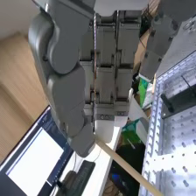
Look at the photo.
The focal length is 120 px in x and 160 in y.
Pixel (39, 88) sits 248.6 centimetres from the camera.
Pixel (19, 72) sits 237.2 centimetres from the camera.
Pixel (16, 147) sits 76.9 centimetres from the camera.
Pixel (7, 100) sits 227.4 centimetres from the camera.
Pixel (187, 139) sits 29.4 centimetres from the camera.
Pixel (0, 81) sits 216.8 centimetres from the camera.
